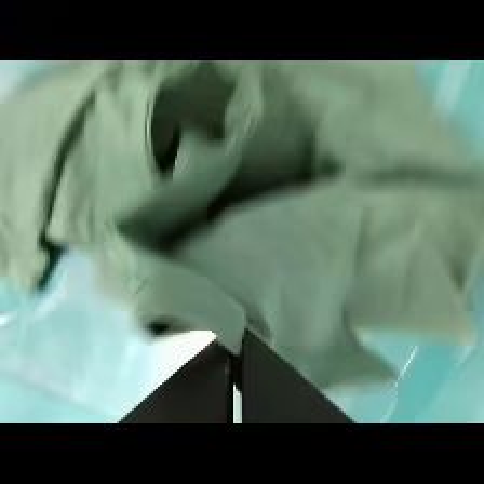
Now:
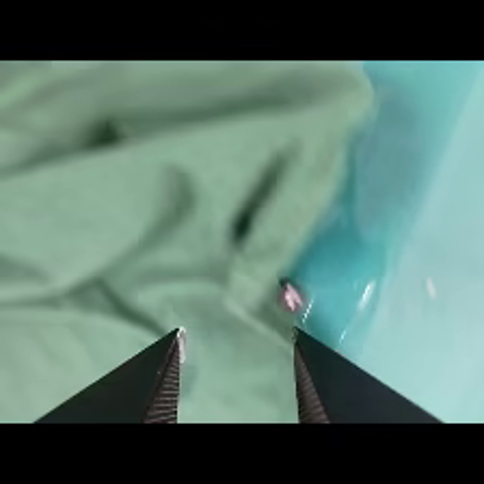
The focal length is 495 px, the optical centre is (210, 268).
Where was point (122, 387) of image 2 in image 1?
on the gripper
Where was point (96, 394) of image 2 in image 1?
on the gripper
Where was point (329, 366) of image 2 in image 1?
on the gripper
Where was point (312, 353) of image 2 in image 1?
on the gripper
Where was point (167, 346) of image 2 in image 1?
on the gripper
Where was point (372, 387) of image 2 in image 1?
on the gripper
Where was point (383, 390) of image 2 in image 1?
on the gripper
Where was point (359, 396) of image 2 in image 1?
on the gripper
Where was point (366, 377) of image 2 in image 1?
on the gripper
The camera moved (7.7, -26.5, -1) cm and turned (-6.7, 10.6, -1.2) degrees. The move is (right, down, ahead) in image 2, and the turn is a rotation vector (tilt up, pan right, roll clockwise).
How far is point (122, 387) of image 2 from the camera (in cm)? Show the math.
Match in image 1: it moves with the camera, so can't triangulate
Depth ≈ 11.9 cm
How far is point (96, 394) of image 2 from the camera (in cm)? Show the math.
Match in image 1: it moves with the camera, so can't triangulate
Depth ≈ 11.6 cm
